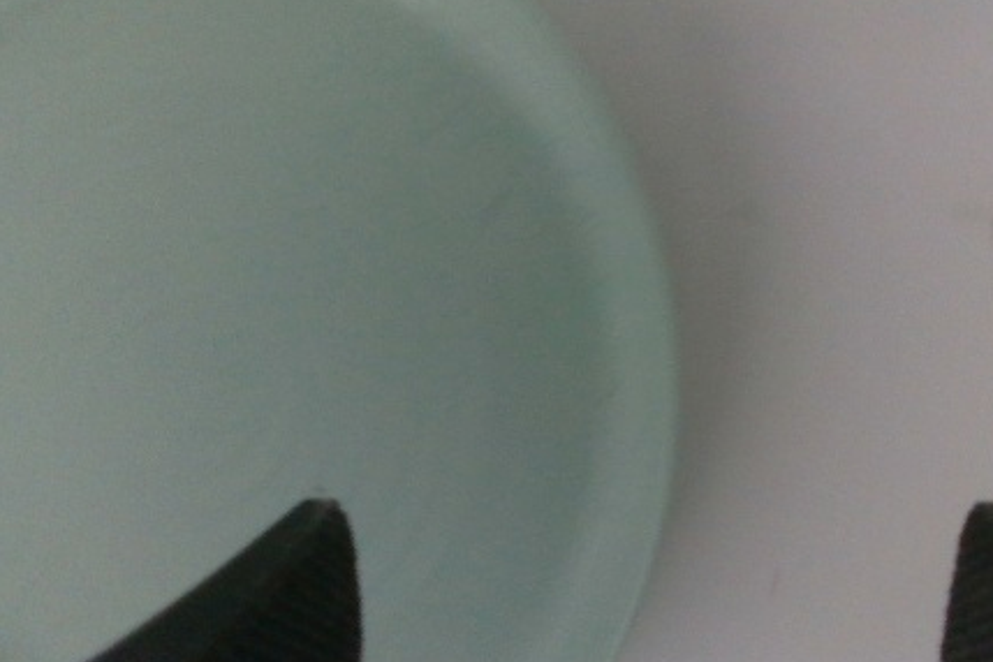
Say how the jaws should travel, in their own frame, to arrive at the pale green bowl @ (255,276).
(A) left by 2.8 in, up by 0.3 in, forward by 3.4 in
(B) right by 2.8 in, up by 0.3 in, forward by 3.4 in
(A) left by 2.8 in, up by 0.3 in, forward by 3.4 in
